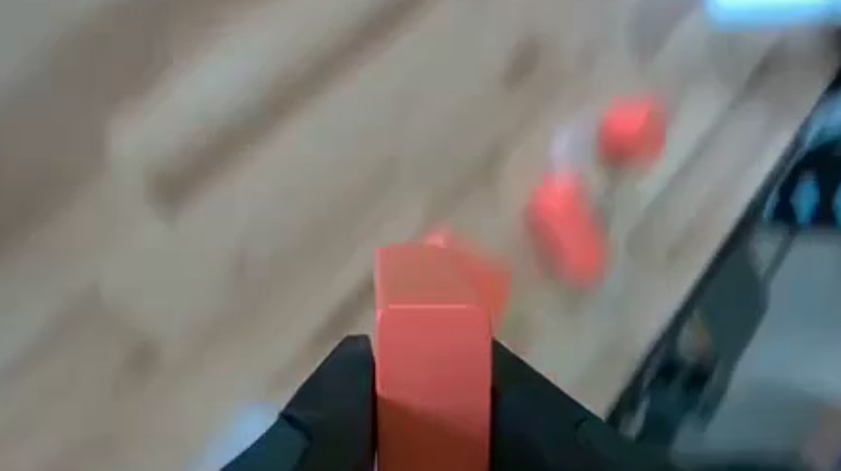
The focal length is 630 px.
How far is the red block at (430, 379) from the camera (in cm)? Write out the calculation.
Real size ~ 1.5 cm
Opposite edges: (376, 379), (489, 379)
Size in the image = 489 - 376 = 113 px
Distance from the camera = focal length * real size / size in the image = 630 * 1.5 / 113 = 8.4 cm
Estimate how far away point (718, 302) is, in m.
0.524
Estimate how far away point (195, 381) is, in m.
0.281
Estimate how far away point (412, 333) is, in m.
0.084
